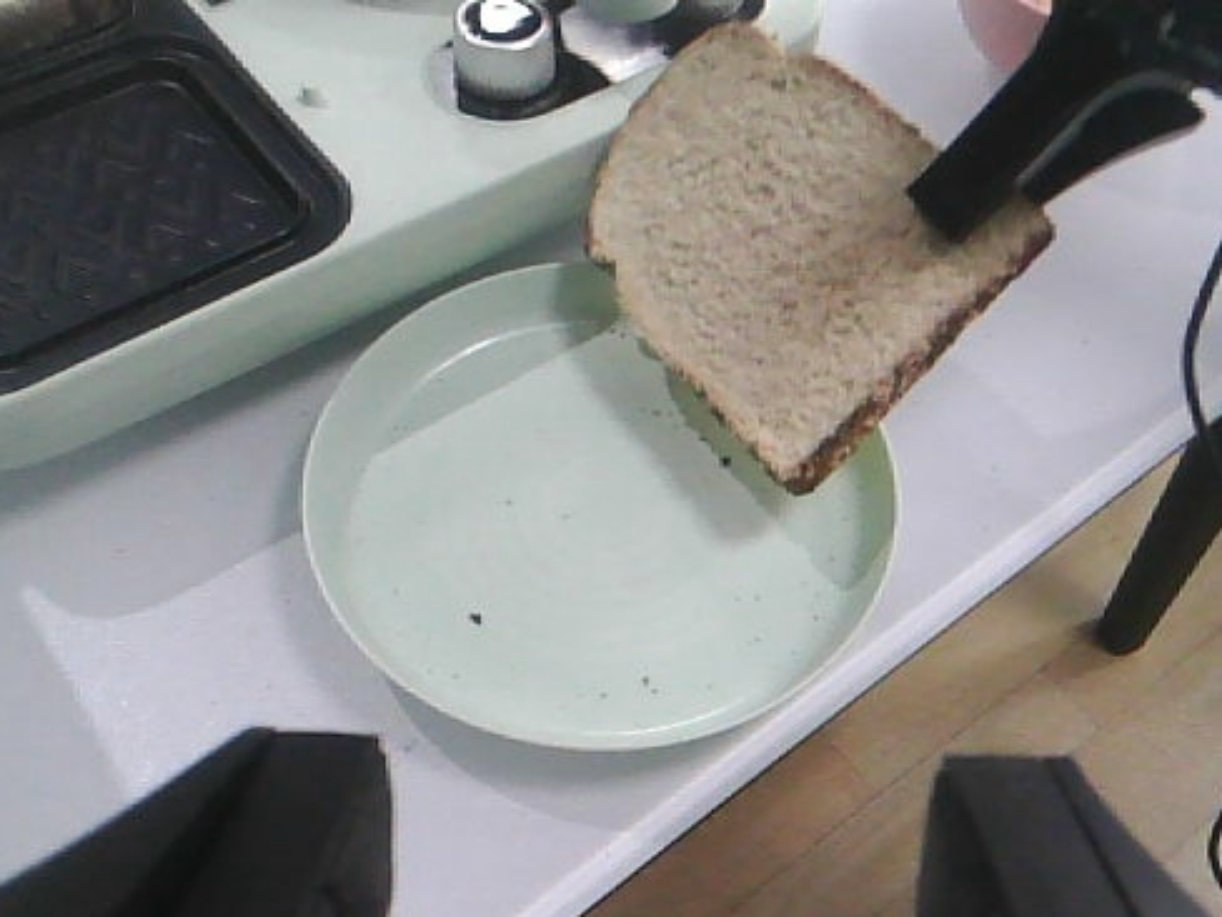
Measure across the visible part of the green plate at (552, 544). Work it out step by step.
Real size ~ 17.9 cm
Edges: (340, 384), (821, 669)
Apparent size = sqrt((821 - 340)**2 + (669 - 384)**2) = 559 px
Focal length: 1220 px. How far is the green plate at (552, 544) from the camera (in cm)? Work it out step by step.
Depth = focal length * real size / apparent size = 1220 * 17.9 / 559 = 39.1 cm
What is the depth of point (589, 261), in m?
0.432
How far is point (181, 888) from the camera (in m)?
0.088
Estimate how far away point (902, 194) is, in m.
0.362
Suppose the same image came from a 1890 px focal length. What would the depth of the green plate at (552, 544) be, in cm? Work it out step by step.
Depth = focal length * real size / apparent size = 1890 * 17.9 / 559 = 60.5 cm
